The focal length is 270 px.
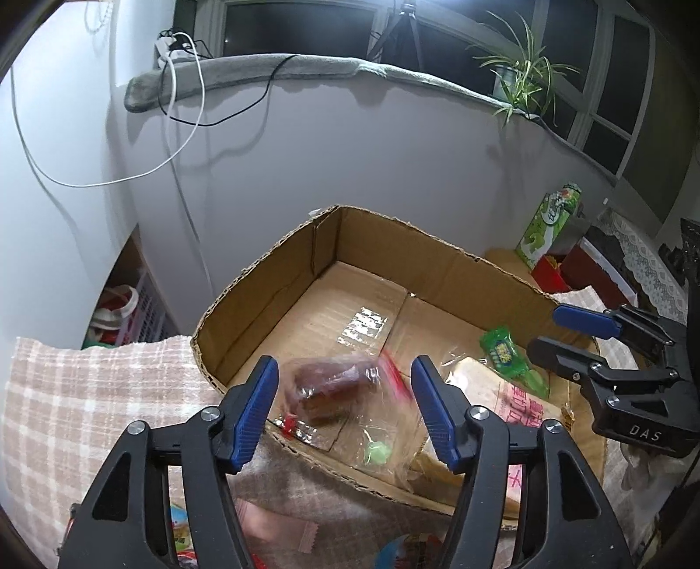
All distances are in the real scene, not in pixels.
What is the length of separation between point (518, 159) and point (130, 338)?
40.87 inches

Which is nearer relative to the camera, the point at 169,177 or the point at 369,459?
the point at 369,459

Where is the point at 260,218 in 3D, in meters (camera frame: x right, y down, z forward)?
(-0.181, -0.155, 0.544)

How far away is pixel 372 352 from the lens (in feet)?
0.63

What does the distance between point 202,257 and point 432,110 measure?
60.5 cm

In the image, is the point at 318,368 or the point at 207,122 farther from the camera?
the point at 207,122

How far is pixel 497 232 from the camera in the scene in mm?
719

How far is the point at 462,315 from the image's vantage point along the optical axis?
0.22 meters

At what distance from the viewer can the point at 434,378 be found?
9.2cm

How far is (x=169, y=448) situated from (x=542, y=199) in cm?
95.7

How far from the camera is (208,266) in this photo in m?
0.60

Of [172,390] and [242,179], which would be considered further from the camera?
[242,179]

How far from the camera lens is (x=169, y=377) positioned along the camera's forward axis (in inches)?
6.03

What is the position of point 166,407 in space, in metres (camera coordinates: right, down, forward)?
(-0.120, 0.078, 0.139)

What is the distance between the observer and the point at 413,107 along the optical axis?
41.9 centimetres

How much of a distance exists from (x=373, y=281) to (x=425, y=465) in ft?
0.52

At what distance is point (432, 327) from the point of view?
0.22 metres

